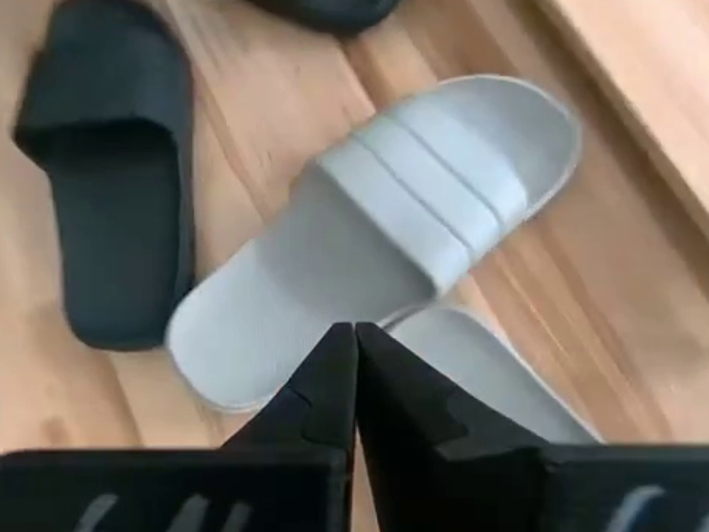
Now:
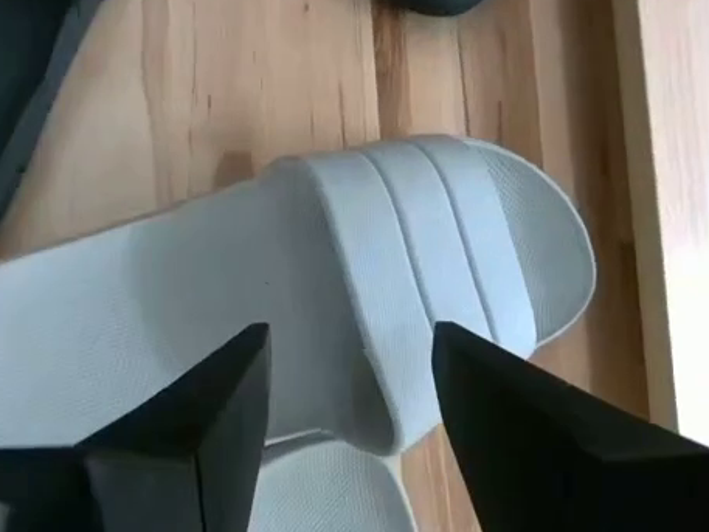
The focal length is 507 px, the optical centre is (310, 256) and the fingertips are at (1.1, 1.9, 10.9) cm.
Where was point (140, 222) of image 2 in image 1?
[252, 239]
